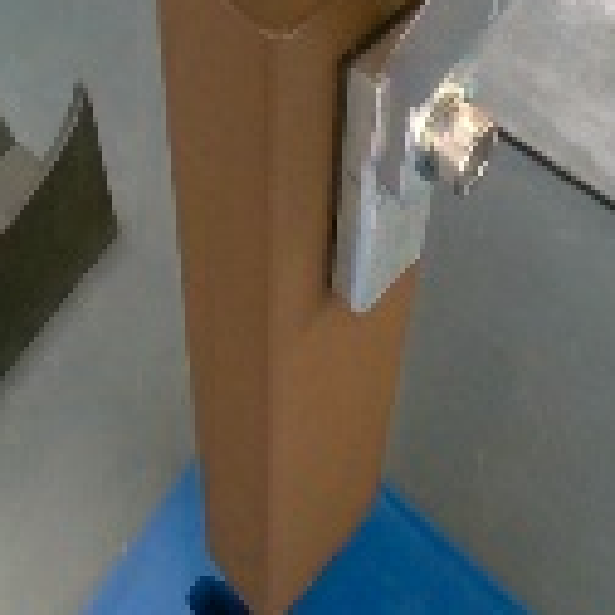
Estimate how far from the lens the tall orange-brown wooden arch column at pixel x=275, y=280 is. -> ~140 mm
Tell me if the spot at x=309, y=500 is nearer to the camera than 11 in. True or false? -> true
